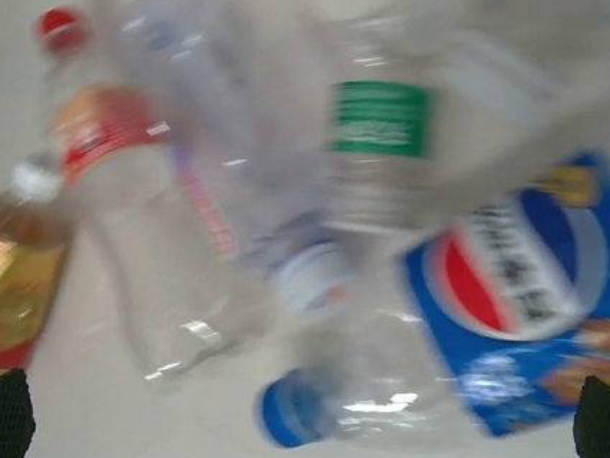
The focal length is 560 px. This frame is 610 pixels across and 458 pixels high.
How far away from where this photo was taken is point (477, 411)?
0.627 feet

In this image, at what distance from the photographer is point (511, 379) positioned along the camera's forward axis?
18.3cm

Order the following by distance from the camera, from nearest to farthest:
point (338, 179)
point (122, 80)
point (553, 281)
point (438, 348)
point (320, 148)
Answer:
point (553, 281) → point (438, 348) → point (338, 179) → point (320, 148) → point (122, 80)

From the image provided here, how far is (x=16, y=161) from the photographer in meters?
0.438

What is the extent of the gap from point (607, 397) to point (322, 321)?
0.625 ft

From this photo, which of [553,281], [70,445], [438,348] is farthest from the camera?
[70,445]

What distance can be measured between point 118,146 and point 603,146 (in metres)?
0.220

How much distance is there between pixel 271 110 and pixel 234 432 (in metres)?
0.171

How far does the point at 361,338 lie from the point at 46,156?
0.285m

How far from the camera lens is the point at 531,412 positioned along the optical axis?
0.185m

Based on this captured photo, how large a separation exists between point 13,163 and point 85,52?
156 millimetres

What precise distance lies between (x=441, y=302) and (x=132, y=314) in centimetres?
17.1

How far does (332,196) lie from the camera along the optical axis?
0.749 feet

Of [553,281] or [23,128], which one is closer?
[553,281]

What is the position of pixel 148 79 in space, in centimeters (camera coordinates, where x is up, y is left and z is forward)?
(9.5, 10.0, 35.2)

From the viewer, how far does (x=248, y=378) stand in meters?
0.297

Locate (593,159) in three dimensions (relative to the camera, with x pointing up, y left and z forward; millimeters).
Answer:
(22, -90, 174)

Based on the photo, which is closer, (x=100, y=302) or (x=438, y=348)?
(x=438, y=348)

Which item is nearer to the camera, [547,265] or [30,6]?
[547,265]

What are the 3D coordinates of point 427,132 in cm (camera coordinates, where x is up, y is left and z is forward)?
(3.7, -4.7, 21.5)

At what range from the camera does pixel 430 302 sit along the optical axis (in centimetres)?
19.8

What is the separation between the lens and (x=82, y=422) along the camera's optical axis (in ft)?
1.231

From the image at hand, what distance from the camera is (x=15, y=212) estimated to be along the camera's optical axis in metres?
0.362
